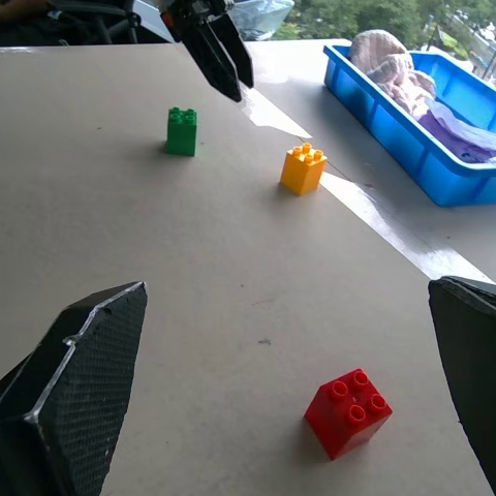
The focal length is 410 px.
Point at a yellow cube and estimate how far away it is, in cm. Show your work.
Location: (305, 162)
Endpoints: (293, 191), (311, 147)
Apparent size = √((311 − 293)² + (191 − 147)²) = 48 px
Actual size ≈ 4.7 cm
Distance = focal length × actual size / apparent size = 410 × 4.7 / 48 = 40.1 cm
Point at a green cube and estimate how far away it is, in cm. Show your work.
Location: (183, 121)
Endpoints: (181, 154), (183, 110)
Apparent size = √((183 − 181)² + (154 − 110)²) = 44 px
Actual size ≈ 4.5 cm
Distance = focal length × actual size / apparent size = 410 × 4.5 / 44 = 41.9 cm
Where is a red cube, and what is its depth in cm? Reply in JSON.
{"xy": [348, 408], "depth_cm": 21.3}
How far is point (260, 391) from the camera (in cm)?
25.1
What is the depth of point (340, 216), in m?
0.389
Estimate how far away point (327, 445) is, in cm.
22.9
